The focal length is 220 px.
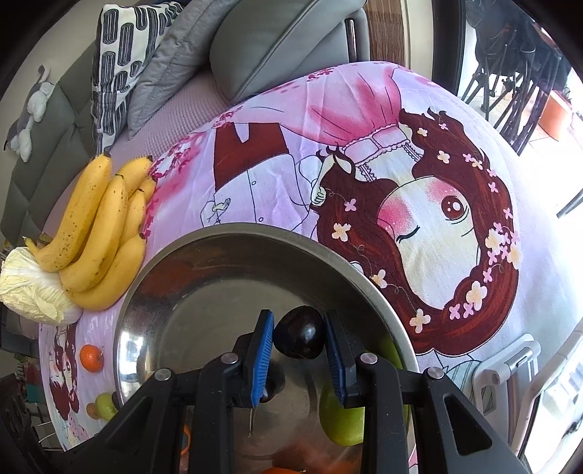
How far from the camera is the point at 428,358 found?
10.7cm

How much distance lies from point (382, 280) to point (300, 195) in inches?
3.53

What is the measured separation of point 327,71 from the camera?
0.779 ft

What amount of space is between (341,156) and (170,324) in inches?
8.06

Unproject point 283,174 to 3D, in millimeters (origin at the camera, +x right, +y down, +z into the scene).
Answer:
(-11, -71, 184)

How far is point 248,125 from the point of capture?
0.226 m

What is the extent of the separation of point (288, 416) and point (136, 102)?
55.6 centimetres

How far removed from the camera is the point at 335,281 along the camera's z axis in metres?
0.119

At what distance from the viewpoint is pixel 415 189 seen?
0.460ft

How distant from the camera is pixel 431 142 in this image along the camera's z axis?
0.484 feet

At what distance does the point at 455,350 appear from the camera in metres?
0.103

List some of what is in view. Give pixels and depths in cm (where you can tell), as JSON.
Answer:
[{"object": "dark plum", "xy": [300, 337], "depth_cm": 10.6}, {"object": "bowl", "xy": [342, 273], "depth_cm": 11.3}, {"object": "white stand", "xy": [510, 368]}]

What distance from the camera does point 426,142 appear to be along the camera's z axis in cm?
14.9

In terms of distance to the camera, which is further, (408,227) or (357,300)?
(408,227)

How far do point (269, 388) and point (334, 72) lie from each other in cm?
36.3

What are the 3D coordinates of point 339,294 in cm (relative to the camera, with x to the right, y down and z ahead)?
(2.5, 2.1, 12.3)

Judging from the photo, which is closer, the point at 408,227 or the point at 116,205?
the point at 408,227

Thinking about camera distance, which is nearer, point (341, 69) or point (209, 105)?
point (341, 69)
